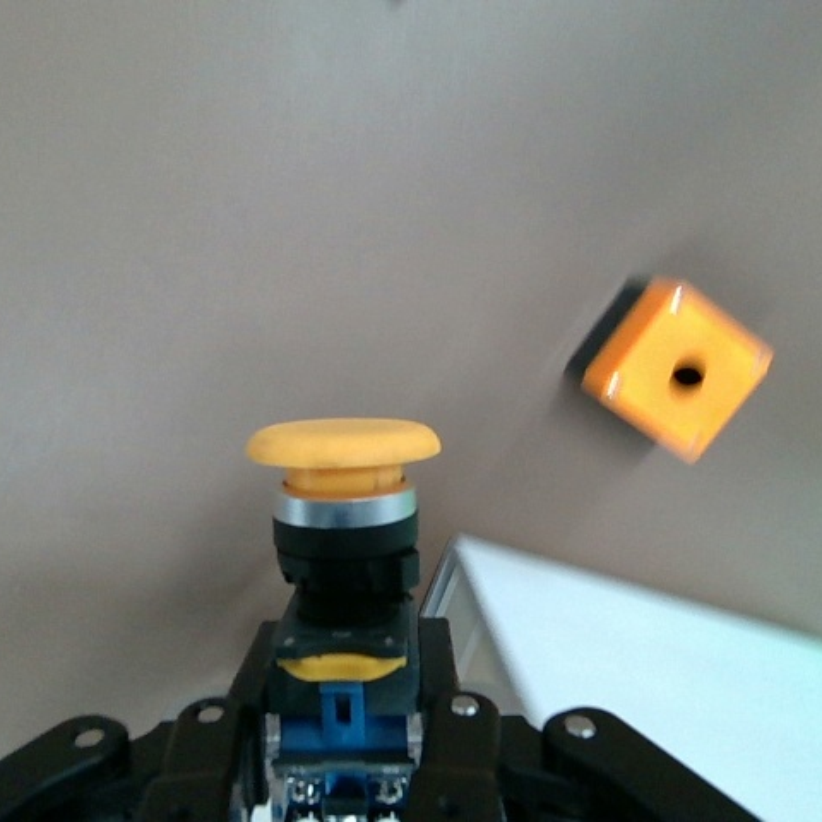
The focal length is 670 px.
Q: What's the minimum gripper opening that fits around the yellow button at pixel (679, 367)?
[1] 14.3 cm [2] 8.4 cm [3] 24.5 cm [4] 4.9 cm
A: 2
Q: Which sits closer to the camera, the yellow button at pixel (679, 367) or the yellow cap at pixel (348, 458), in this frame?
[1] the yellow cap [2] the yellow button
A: 1
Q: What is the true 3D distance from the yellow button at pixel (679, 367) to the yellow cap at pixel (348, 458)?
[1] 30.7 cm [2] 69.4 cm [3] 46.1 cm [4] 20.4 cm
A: 1
